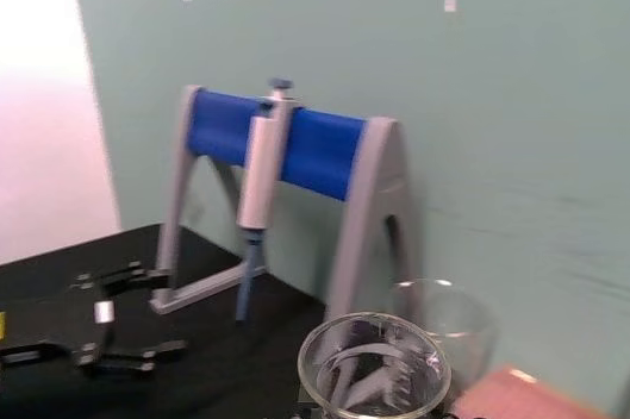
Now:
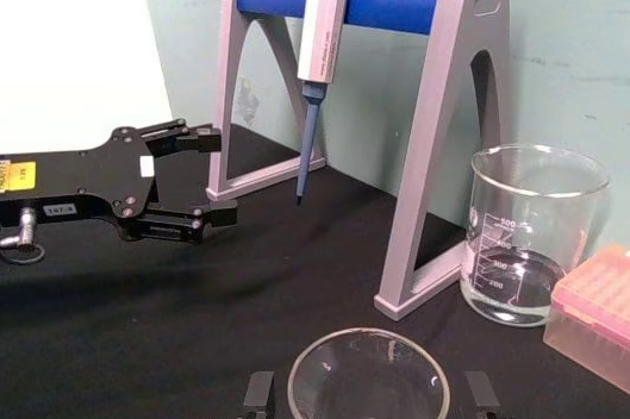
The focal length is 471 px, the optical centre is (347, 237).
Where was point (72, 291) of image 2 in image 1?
[18, 416]
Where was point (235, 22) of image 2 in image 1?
[184, 159]
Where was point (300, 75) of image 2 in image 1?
[241, 221]
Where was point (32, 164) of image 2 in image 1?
[0, 315]
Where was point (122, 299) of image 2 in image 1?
out of view
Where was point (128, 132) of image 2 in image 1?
[85, 278]
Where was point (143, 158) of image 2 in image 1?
[100, 304]
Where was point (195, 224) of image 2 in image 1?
[148, 366]
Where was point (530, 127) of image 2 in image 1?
[436, 262]
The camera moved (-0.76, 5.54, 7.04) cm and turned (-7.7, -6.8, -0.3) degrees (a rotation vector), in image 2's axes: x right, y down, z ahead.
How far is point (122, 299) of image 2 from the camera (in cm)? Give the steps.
Same point in image 1: out of view, so can't triangulate
Depth ≈ 39.5 cm
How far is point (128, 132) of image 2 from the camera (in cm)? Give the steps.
Same point in image 1: (85, 278)
Lens distortion: small
With the camera's turn undone = (85, 278) rotated by (7.7, 6.8, 0.3) degrees = (154, 213)
Disparity in y = 213 - 132 = 81 px
Pixels from centre = 213 - 237 = -24 px
Depth = (focal length * move down - pixels from centre * move ahead) / disparity = (471 * 5.54 - (-24) * 7.04) / 81 = (2609.34 - (-168.96)) / 81 = 2778.3 / 81 = 34.3 cm
